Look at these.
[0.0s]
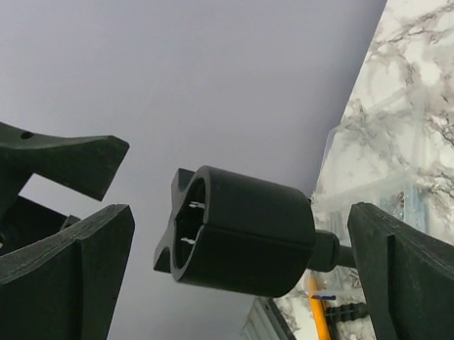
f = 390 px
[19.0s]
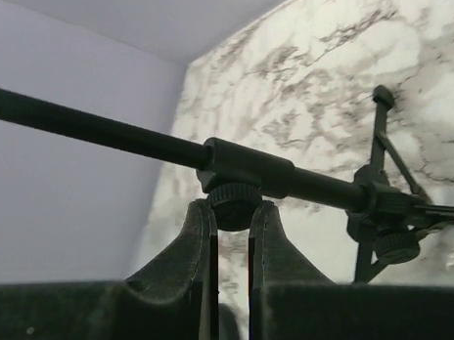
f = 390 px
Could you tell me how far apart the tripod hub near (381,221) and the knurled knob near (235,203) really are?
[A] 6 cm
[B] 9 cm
B
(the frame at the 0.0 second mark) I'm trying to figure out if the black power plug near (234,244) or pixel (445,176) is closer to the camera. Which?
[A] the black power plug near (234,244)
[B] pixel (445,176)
A
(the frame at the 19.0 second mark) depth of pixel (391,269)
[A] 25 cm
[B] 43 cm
A
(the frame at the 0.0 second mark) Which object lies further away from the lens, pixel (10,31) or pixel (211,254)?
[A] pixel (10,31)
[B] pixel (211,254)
A
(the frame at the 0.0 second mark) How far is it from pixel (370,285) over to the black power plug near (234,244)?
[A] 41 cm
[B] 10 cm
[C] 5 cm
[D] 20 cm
C
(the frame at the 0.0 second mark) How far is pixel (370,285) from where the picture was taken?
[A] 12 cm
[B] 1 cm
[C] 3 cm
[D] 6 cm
A
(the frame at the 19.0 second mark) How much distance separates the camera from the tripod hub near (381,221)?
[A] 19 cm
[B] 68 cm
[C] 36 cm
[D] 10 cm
A
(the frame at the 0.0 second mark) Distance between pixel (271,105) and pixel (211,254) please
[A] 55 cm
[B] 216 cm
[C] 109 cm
A
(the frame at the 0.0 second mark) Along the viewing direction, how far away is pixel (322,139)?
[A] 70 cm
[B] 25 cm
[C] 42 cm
A
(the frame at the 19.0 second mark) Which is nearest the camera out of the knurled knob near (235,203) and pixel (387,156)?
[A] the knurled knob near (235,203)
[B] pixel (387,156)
A
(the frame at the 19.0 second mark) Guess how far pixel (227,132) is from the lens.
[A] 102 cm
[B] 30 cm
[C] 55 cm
C
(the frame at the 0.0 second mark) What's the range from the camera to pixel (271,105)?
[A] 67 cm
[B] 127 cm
A
